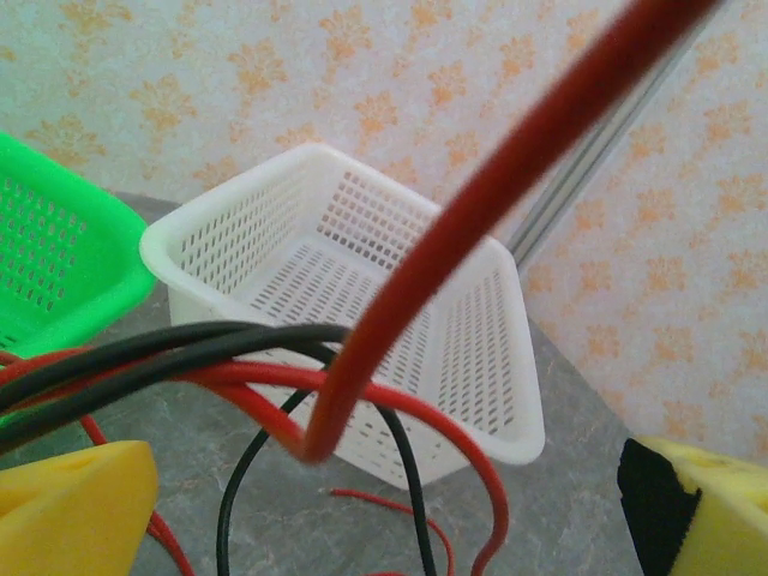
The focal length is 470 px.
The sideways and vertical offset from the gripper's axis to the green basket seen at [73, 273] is 19.0 centimetres left and 4.4 centimetres down.
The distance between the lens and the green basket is 28.6 centimetres.
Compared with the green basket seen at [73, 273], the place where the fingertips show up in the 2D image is lower.
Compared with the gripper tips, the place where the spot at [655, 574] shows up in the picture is lower.
